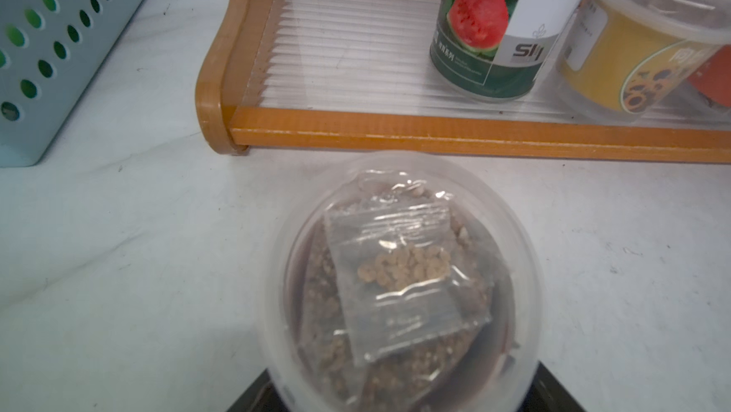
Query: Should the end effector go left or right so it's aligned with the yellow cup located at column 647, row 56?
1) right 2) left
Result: 1) right
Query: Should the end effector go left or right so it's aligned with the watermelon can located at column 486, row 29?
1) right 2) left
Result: 1) right
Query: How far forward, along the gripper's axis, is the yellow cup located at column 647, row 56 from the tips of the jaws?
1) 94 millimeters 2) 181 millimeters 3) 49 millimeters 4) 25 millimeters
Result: 1) 94 millimeters
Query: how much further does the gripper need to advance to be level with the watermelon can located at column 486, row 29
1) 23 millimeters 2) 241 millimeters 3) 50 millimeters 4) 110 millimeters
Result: 4) 110 millimeters
